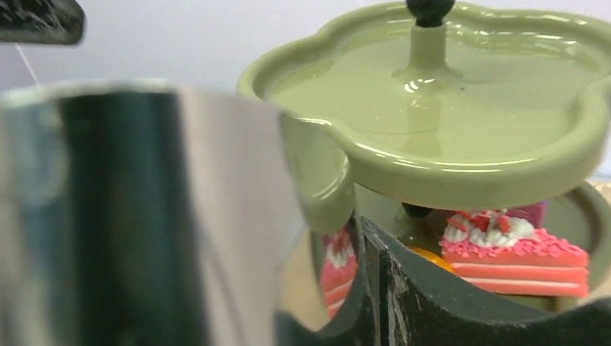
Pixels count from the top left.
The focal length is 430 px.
the spot at (393, 45) distance to camera: 10.9 in
nearest to cam (the spot at (543, 21)|the spot at (159, 59)): the spot at (543, 21)
camera-to-spot at (469, 105) distance: 8.2 in
camera-to-spot at (469, 122) distance: 7.7 in
closer: the spot at (397, 170) or the spot at (343, 64): the spot at (397, 170)
